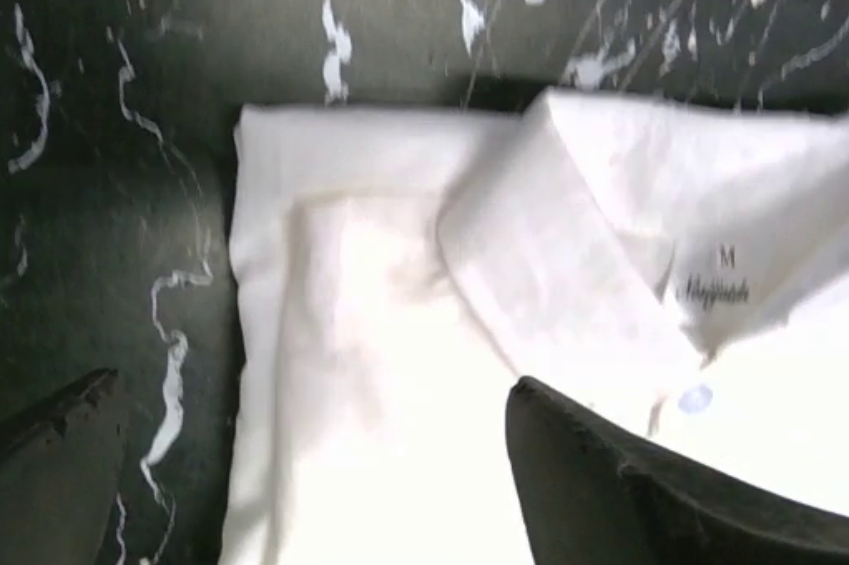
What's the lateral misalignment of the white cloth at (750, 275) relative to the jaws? right by 12.5 centimetres
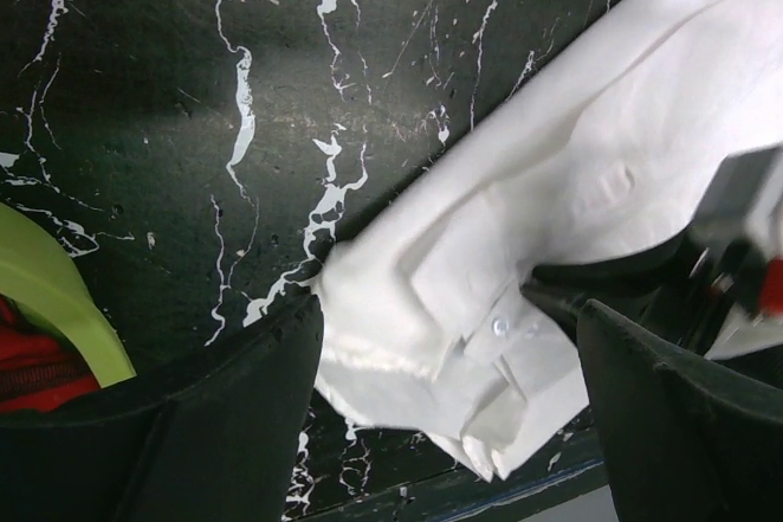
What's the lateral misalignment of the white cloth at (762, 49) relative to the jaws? right by 19.1 centimetres
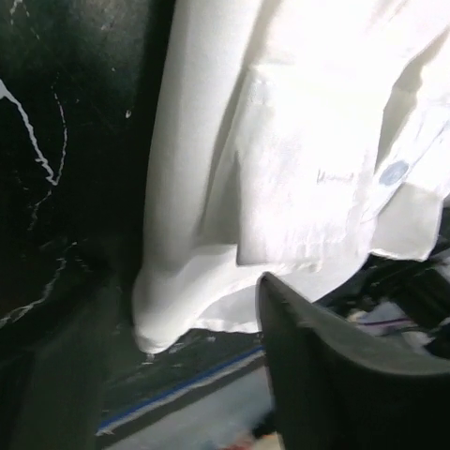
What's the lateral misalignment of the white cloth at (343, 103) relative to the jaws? right by 4.9 centimetres
